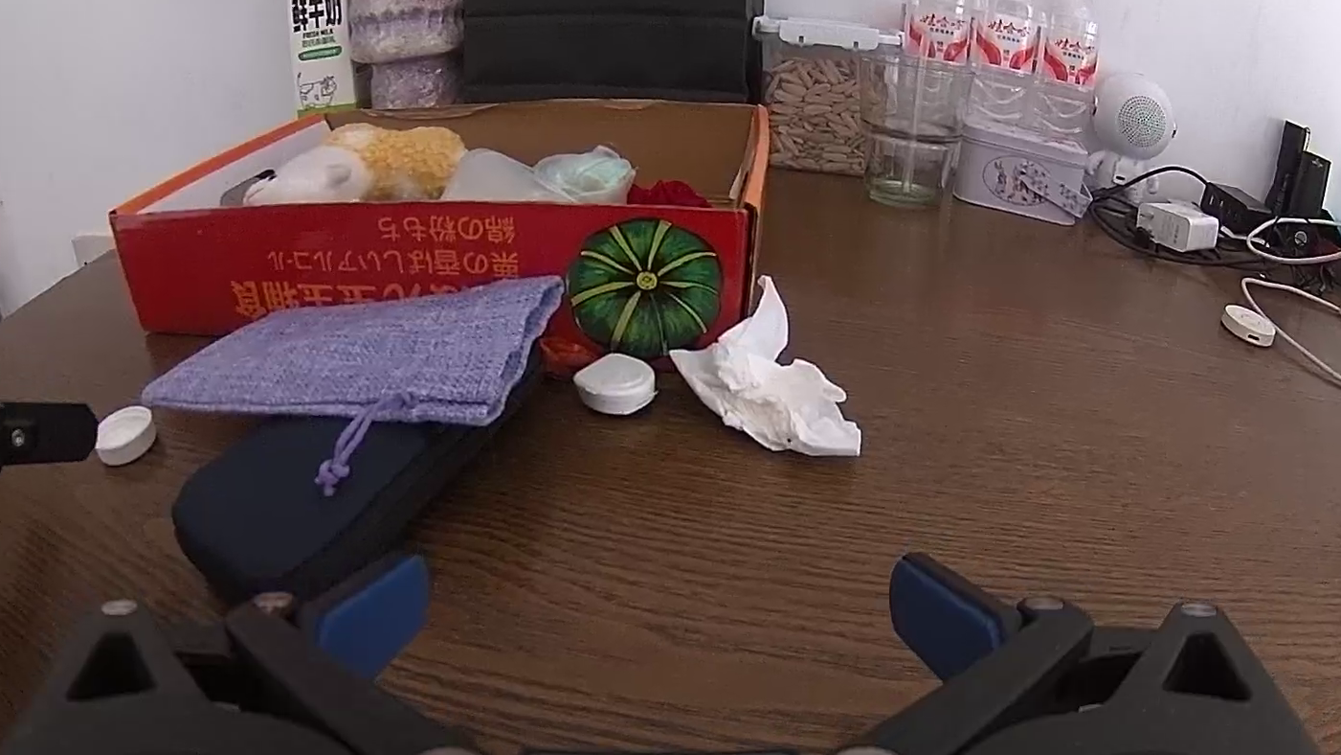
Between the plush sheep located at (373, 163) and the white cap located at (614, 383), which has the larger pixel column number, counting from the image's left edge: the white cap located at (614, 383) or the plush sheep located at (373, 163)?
The white cap.
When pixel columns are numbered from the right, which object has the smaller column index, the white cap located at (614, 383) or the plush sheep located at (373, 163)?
The white cap.
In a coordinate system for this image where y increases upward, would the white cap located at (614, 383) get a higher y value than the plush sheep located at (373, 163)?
No.
